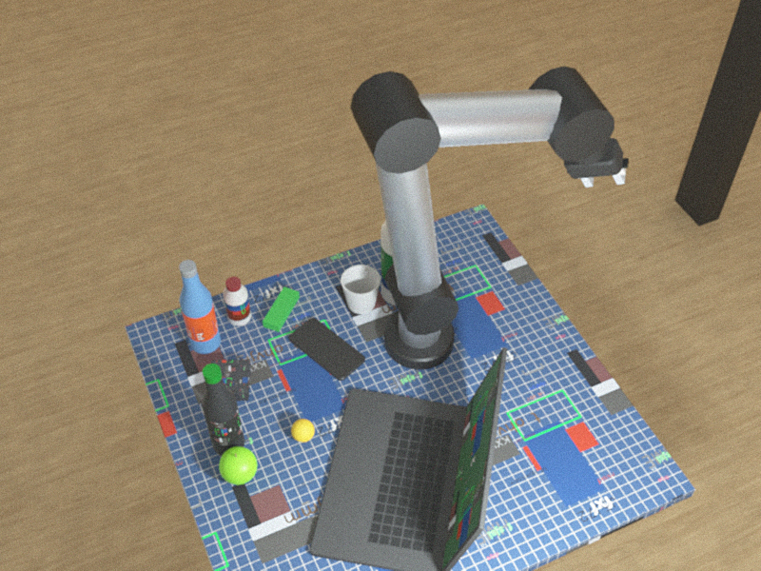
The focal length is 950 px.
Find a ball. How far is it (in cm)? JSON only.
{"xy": [302, 430], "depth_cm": 173.5}
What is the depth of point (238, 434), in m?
1.71
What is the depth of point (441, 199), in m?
3.34
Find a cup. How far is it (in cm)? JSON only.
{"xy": [360, 287], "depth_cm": 197.9}
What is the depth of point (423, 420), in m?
1.78
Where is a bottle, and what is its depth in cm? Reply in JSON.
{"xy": [221, 412], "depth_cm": 163.7}
